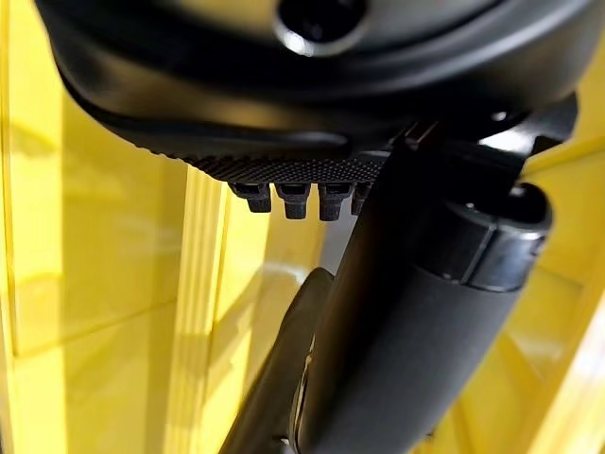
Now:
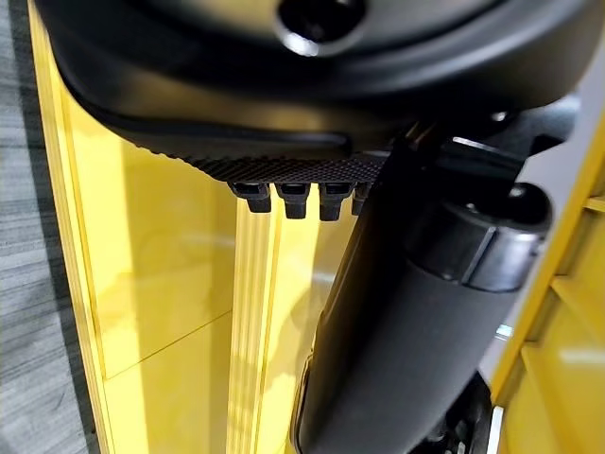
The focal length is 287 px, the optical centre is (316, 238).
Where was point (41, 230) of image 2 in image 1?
out of view
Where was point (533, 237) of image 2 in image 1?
on the gripper
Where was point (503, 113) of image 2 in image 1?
on the gripper
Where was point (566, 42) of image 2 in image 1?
on the gripper
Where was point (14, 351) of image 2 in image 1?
out of view
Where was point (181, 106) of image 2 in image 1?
on the gripper
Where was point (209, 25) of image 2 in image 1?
on the gripper
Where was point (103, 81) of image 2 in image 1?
on the gripper
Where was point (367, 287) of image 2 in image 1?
on the gripper
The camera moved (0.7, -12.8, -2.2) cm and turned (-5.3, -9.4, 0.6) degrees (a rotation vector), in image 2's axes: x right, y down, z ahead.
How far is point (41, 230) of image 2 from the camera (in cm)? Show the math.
Same point in image 1: out of view, so can't triangulate
Depth by eye ≈ 57.3 cm
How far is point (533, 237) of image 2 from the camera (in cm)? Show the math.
Same point in image 1: it moves with the camera, so can't triangulate
Depth by eye ≈ 6.2 cm
